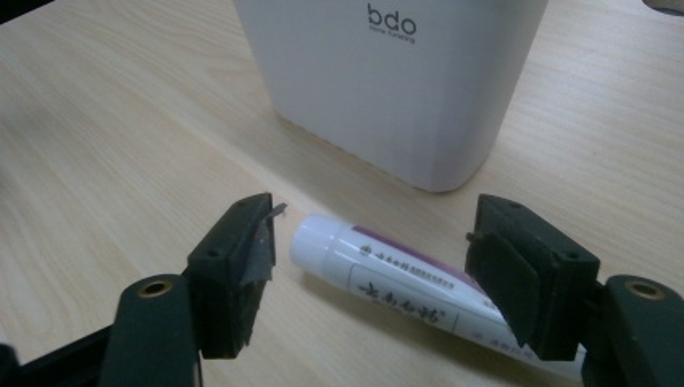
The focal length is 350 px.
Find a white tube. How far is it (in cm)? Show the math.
Location: (386, 273)
Endpoints: (430, 323), (453, 268)
Size in pixels = sqrt((453 - 430)^2 + (323 - 268)^2) = 60 px
Real size: about 2.3 cm
Depth = focal length * real size / size in pixels = 350 * 2.3 / 60 = 13.4 cm
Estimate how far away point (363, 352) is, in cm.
15.1
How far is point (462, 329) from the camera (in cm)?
13.0
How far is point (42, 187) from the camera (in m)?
0.23
